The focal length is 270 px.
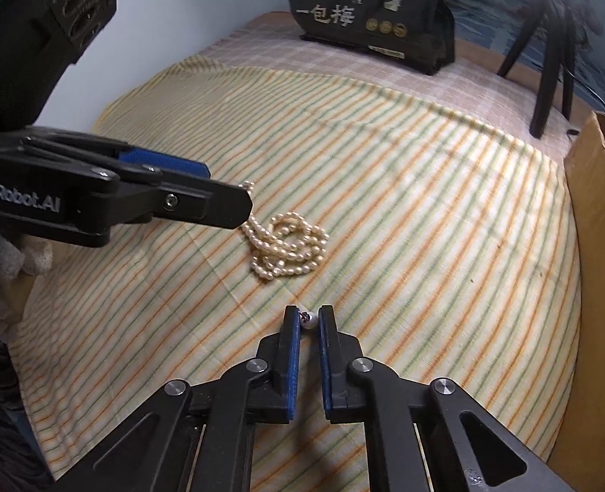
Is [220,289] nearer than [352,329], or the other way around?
[352,329]

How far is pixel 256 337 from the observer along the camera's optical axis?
12.3 centimetres

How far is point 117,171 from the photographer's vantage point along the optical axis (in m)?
0.066

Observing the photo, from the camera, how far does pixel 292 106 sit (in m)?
0.212

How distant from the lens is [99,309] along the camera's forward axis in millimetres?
152

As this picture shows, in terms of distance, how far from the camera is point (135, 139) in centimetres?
25.0

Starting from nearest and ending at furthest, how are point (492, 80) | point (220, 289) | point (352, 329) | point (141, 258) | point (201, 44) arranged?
point (352, 329), point (220, 289), point (141, 258), point (492, 80), point (201, 44)

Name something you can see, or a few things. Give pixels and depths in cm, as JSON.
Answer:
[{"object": "single small white bead", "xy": [309, 317], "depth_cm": 12.1}]

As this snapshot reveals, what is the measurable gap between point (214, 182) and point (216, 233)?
64 millimetres

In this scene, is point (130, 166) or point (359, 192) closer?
point (130, 166)

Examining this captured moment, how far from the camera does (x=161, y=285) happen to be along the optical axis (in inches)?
5.88

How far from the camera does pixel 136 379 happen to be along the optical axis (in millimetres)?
123

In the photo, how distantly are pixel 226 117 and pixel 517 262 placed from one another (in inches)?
10.20

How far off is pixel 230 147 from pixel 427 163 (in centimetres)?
14.9

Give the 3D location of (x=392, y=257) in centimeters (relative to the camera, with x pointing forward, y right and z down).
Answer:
(13.0, 4.6, 0.6)

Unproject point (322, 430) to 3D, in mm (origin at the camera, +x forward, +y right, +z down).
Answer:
(97, 8, 82)

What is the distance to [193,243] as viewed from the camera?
0.159 meters

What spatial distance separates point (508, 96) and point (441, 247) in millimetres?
232
